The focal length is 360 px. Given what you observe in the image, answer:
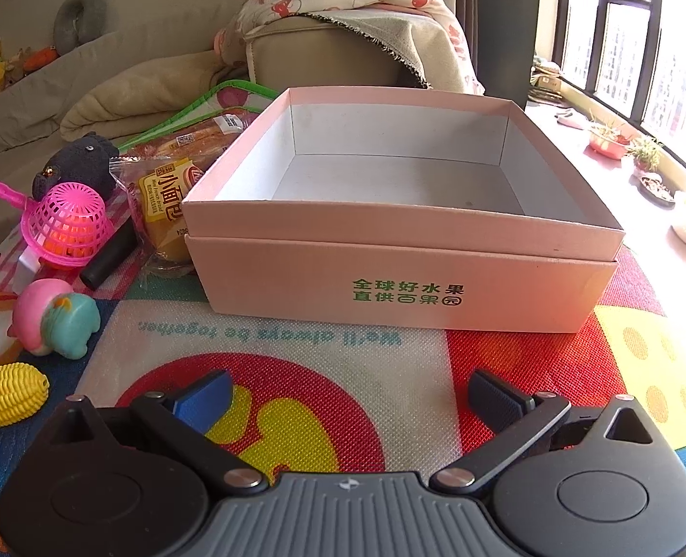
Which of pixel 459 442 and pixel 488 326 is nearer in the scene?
pixel 459 442

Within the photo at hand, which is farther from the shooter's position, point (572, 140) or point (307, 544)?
point (572, 140)

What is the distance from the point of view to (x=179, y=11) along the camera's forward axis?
79.7 centimetres

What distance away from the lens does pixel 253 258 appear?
0.153 meters

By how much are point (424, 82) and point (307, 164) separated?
0.165m

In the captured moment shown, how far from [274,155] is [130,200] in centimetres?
11.1

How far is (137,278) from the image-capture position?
0.212 m

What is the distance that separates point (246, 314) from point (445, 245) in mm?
104

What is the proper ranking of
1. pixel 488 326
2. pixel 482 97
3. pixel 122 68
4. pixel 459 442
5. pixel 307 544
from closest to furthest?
pixel 307 544 < pixel 459 442 < pixel 488 326 < pixel 482 97 < pixel 122 68

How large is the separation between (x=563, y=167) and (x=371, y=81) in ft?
0.952

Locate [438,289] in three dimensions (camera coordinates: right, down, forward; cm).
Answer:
(4.2, 0.5, 15.4)

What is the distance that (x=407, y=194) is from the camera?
10.43 inches

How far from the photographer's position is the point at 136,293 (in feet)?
0.661

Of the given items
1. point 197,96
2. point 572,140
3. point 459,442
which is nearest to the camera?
point 459,442

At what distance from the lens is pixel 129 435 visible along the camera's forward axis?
77 mm

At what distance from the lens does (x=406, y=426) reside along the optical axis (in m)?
0.139

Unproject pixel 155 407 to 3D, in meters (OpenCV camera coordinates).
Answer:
(-0.048, 0.032, 0.079)

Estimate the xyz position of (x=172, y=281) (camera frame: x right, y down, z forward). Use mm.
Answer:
(-107, 1, 208)

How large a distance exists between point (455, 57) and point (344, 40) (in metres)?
0.134

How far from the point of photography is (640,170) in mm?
1485

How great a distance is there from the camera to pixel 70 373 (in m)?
0.157

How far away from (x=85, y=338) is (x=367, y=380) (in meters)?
0.157

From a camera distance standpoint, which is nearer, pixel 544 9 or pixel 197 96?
pixel 197 96
